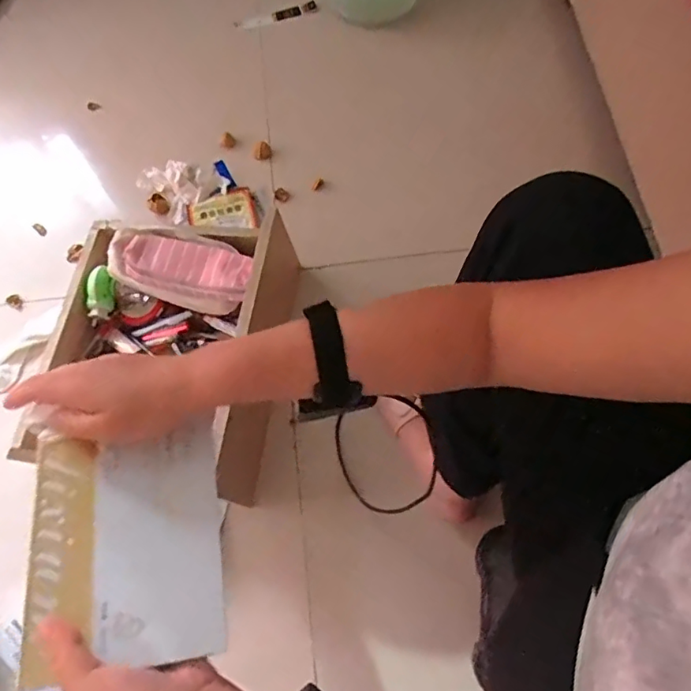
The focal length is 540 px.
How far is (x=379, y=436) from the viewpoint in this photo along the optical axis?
744 mm

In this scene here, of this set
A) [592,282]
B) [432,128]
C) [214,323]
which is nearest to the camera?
[592,282]

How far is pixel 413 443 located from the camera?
73.3cm

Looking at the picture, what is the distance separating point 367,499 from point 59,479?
17.55 inches

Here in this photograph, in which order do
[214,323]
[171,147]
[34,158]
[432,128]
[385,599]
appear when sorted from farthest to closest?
[432,128]
[34,158]
[171,147]
[214,323]
[385,599]

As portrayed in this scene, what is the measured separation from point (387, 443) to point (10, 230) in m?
0.81

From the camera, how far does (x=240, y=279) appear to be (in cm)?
74.6

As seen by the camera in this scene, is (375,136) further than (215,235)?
Yes

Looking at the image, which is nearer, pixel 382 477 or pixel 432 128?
pixel 382 477

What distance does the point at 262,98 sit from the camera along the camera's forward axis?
3.209ft

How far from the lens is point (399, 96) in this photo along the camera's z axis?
139.9 centimetres

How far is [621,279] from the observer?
1.022ft

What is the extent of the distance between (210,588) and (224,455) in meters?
0.37

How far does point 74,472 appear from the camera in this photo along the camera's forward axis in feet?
1.30

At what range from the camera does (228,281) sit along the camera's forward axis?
74.1cm

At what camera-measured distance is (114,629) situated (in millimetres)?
351

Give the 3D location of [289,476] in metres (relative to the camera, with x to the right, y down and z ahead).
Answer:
(-0.078, 0.183, 0.755)

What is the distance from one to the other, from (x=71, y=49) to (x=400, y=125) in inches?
32.36

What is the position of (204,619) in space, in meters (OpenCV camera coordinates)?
(-0.096, 0.187, 0.370)

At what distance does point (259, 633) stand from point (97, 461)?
1.331ft

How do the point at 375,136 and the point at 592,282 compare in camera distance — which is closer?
the point at 592,282

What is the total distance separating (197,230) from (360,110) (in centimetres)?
87.8

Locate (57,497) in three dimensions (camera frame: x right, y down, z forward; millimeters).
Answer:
(-205, 108, 384)
